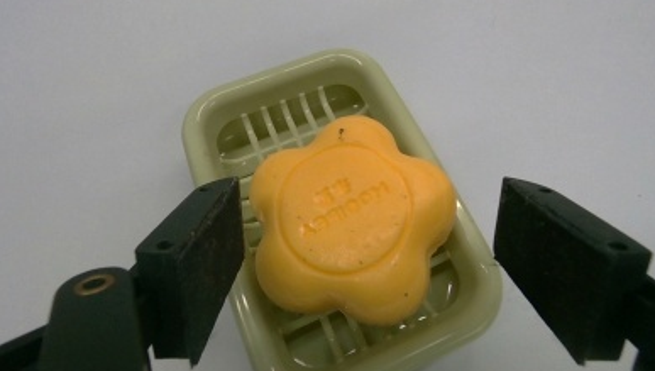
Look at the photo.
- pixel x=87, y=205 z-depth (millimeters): 164
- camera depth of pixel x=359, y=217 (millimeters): 104
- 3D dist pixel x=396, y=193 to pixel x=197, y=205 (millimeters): 54
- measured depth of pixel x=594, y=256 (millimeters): 66
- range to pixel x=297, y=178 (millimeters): 110
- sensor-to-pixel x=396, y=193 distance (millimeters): 105
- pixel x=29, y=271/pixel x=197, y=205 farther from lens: pixel x=29, y=271
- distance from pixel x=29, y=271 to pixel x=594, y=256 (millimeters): 195
